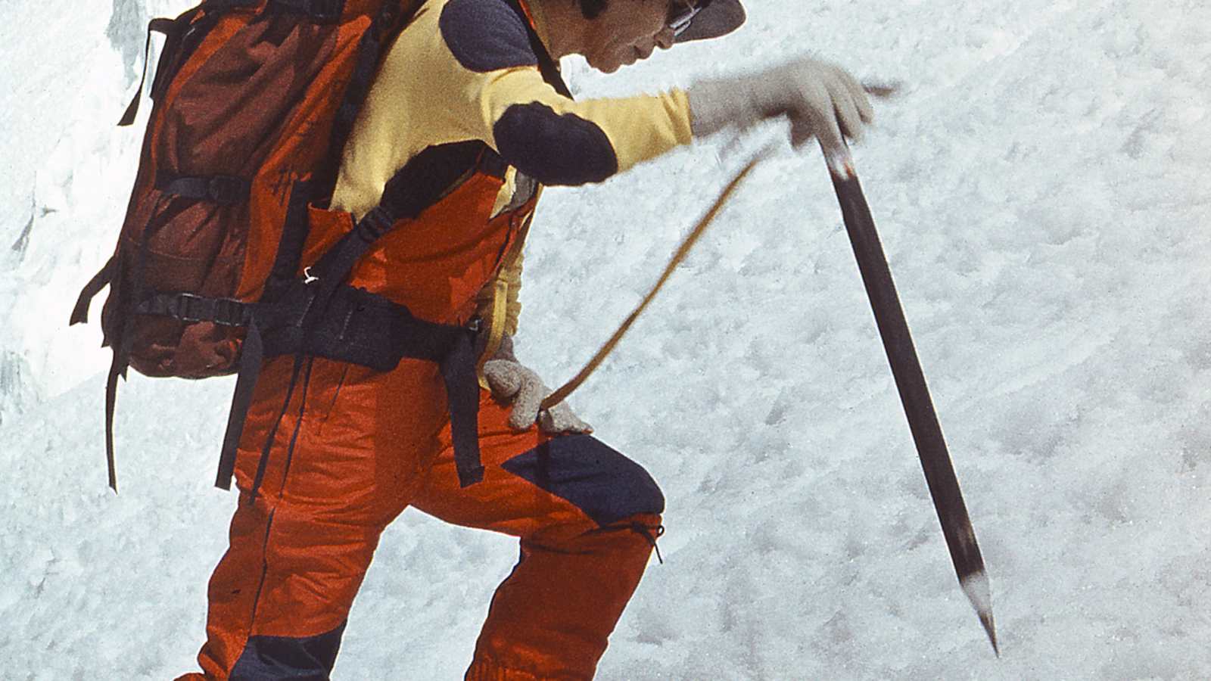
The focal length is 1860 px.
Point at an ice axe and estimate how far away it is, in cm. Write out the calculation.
Location: (911, 389)
Endpoints: (835, 149), (998, 654)
Span in the image = sqrt((998 - 835)^2 + (654 - 149)^2) = 531 px
True span: about 64.2 cm
Depth = focal length * true span / span in the image = 1860 * 64.2 / 531 = 224.9 cm
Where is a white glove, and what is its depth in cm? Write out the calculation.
Location: (785, 96)
Endpoints: (690, 101), (870, 103)
Span in the image = sqrt((870 - 690)^2 + (103 - 101)^2) = 180 px
True span: about 21.1 cm
Depth = focal length * true span / span in the image = 1860 * 21.1 / 180 = 218.0 cm
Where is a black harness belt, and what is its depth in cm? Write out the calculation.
Location: (371, 348)
Endpoints: (257, 306), (477, 394)
Span in the image = sqrt((477 - 257)^2 + (394 - 306)^2) = 237 px
True span: about 32.8 cm
Depth = focal length * true span / span in the image = 1860 * 32.8 / 237 = 257.4 cm
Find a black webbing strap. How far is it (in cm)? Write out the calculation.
Location: (241, 402)
Endpoints: (223, 489), (256, 320)
Span in the image = sqrt((256 - 223)^2 + (489 - 320)^2) = 172 px
True span: about 23.7 cm
Depth = focal length * true span / span in the image = 1860 * 23.7 / 172 = 256.3 cm
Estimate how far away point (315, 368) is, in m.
2.576
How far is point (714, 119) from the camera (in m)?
2.186
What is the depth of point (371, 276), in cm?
257.3
